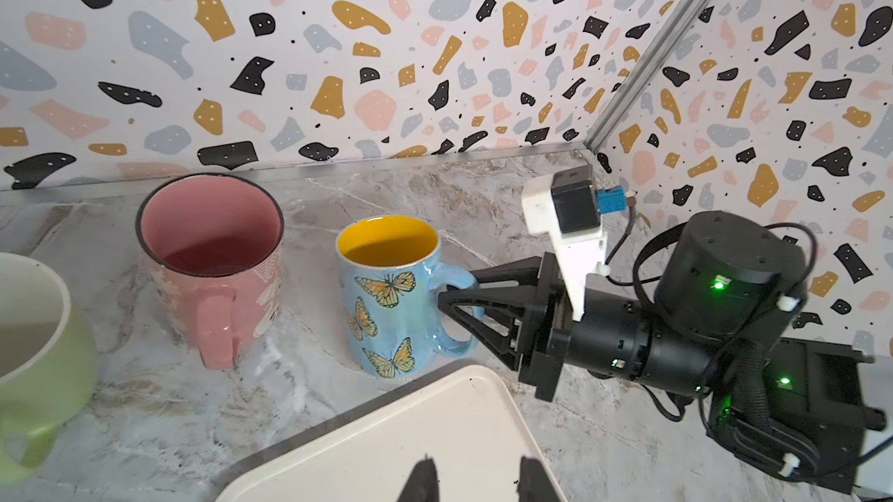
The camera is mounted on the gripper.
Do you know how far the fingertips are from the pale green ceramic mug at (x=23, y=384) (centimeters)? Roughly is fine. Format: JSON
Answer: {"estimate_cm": 28}
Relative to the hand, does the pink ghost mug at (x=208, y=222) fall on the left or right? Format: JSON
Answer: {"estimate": "left"}
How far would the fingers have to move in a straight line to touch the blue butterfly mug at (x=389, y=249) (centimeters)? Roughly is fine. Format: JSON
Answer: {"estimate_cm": 27}
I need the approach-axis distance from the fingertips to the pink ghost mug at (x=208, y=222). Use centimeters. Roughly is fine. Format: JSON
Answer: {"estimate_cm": 24}
